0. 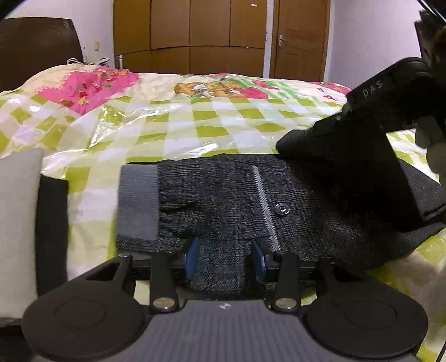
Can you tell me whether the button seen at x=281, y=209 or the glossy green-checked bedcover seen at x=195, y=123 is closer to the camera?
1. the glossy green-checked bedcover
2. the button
2

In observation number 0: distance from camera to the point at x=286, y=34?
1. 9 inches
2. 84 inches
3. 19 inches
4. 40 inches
2

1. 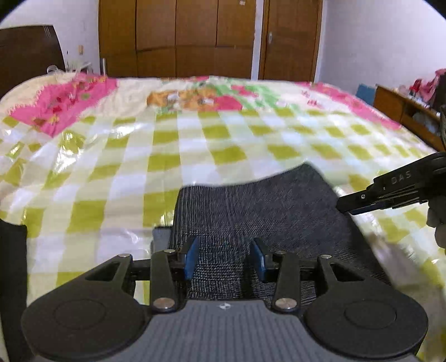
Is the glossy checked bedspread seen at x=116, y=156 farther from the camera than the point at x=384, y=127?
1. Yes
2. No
2

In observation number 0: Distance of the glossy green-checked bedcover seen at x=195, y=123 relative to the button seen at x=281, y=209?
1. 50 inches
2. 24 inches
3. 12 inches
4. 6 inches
3

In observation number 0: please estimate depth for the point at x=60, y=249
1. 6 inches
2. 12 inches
1

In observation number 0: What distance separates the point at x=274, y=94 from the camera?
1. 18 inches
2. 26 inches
2

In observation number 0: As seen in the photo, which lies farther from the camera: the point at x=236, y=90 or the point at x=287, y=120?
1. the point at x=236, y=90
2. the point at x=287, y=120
1

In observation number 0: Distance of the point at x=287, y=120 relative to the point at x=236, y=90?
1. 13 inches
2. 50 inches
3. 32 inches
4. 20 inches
1

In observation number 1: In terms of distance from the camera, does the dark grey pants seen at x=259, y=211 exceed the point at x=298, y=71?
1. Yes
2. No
2

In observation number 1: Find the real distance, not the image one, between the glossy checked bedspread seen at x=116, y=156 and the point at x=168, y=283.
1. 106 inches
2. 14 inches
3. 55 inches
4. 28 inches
2

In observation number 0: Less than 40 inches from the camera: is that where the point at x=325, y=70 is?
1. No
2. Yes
1

